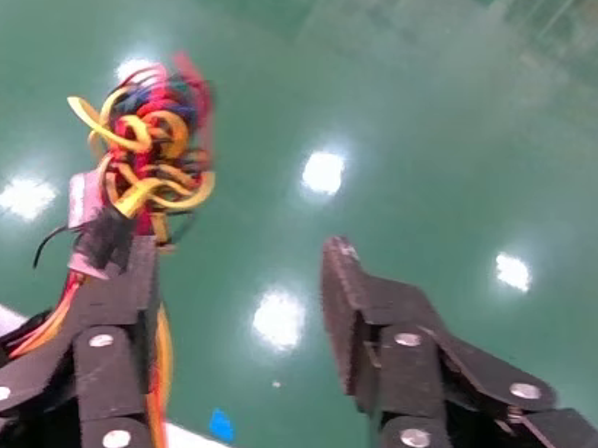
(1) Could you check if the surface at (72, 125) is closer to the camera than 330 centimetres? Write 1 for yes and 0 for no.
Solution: 1
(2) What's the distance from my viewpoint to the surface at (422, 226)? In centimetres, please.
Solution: 206.0
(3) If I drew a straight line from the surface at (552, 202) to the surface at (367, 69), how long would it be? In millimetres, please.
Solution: 878
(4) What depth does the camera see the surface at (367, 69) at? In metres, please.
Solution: 2.704
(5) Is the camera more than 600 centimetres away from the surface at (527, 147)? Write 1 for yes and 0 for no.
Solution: 0
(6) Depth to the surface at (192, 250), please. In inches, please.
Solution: 63.6
